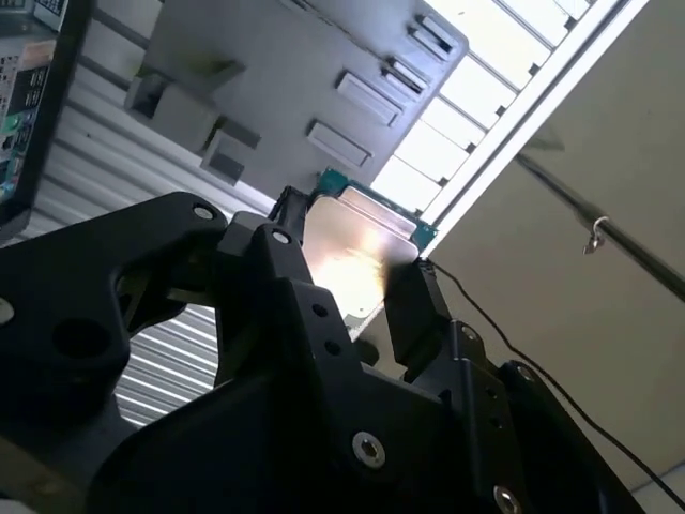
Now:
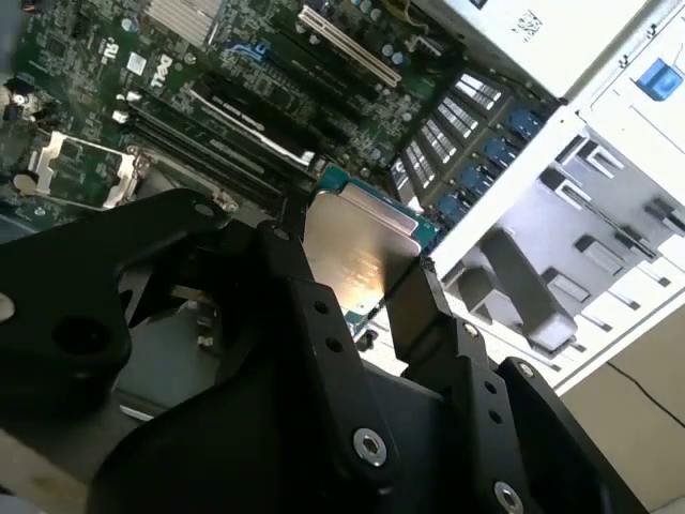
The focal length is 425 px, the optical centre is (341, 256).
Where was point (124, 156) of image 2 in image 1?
out of view
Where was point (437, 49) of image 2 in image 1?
out of view
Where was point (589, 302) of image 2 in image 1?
[375, 169]
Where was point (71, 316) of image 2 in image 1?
on the gripper
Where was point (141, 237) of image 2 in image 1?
on the gripper
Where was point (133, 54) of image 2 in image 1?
out of view
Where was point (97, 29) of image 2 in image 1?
out of view
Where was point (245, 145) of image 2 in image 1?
out of view
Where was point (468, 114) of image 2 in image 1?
out of view
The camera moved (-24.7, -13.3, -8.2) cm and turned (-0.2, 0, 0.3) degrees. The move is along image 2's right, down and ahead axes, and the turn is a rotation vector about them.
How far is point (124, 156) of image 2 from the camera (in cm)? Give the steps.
In image 1: out of view, so can't triangulate
Estimated depth ≈ 34.9 cm
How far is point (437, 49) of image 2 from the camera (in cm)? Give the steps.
In image 1: out of view, so can't triangulate
Estimated depth ≈ 29.8 cm
